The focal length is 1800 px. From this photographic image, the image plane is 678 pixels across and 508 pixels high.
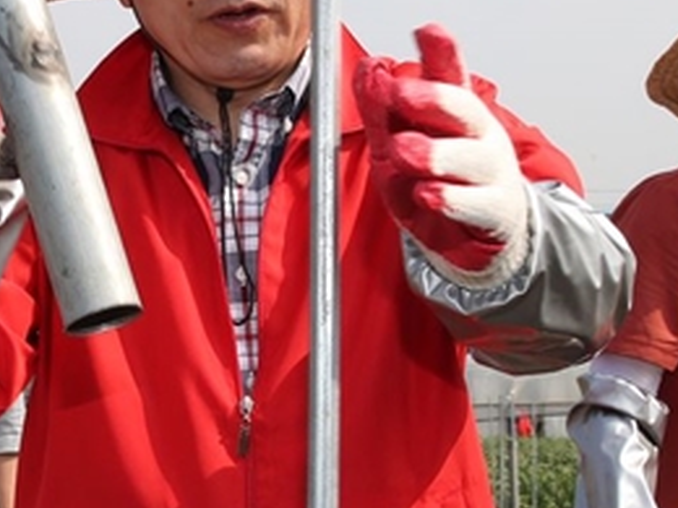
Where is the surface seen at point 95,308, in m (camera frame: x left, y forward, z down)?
(0.18, 1.33, 0.04)

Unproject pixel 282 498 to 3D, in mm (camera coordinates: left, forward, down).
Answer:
(57, 1834, 247)

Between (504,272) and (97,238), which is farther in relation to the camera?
(504,272)

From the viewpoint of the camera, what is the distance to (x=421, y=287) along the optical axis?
66.8 inches

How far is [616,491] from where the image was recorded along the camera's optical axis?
3.07 metres

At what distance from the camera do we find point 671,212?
11.1 ft

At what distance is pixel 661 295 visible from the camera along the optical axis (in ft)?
10.8

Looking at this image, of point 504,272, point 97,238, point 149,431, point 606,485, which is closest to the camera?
point 97,238

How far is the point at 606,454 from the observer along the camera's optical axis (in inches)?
123

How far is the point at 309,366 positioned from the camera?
176 cm

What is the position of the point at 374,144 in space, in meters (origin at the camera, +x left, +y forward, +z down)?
(-0.03, 1.57, -0.10)

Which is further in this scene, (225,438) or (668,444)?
(668,444)

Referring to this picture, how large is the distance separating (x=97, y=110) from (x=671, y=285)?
155cm

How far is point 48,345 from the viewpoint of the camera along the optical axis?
78.4 inches

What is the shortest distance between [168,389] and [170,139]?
292 mm

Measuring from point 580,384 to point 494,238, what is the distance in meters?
1.79

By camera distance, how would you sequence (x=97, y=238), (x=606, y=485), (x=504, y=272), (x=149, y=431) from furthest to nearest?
(x=606, y=485) > (x=149, y=431) > (x=504, y=272) > (x=97, y=238)

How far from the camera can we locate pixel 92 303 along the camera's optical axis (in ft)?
4.37

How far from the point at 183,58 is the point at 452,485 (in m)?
0.56

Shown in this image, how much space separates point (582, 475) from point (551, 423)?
2950 cm

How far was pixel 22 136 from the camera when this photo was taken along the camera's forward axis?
1.41m

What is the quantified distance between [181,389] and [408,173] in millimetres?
470

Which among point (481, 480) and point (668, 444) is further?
point (668, 444)
